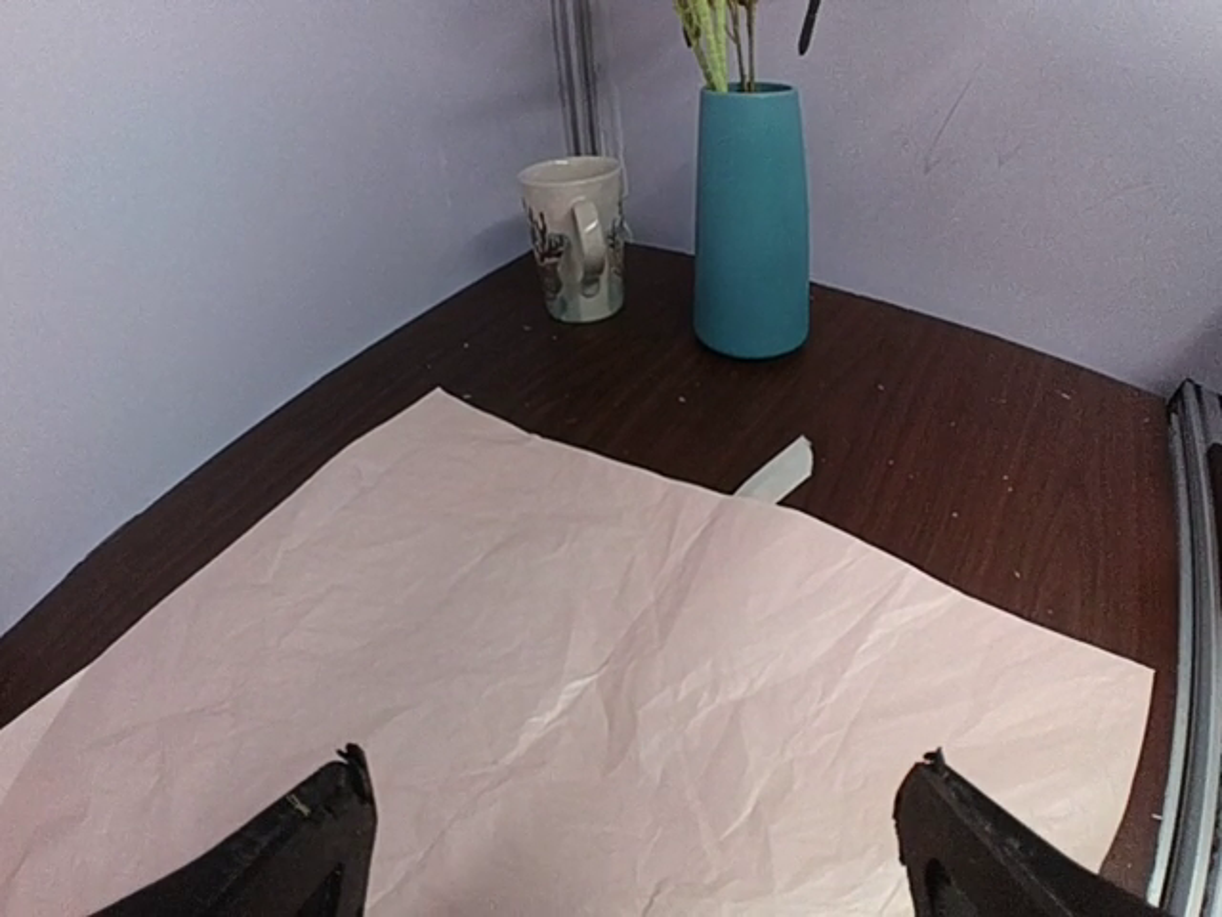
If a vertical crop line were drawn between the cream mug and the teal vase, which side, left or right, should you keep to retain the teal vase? Right.
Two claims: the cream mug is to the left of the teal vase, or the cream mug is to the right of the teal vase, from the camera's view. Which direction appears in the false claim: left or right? Right.
